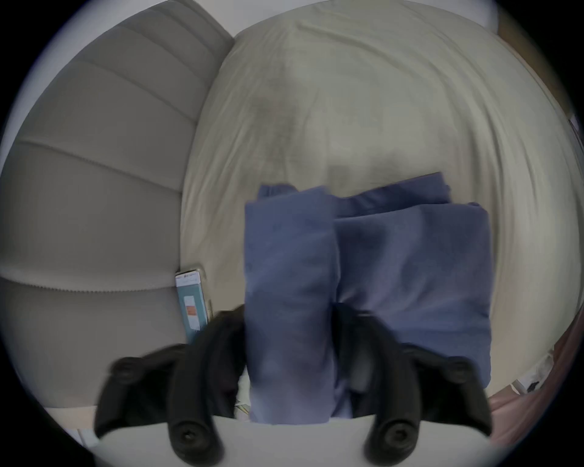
Which is farther away in this picture, point (x=278, y=151) or point (x=422, y=263)?
Answer: point (x=278, y=151)
dist point (x=422, y=263) to point (x=278, y=151)?
Answer: 19.4 centimetres
What is the distance between the camera and point (x=192, y=111)?
Answer: 27.7 centimetres
Judging by depth only, is point (x=406, y=202) nearer to the viewer than point (x=148, y=230)? (Y/N)
Answer: Y
Find the depth of point (x=152, y=230).
Answer: 21.1 centimetres
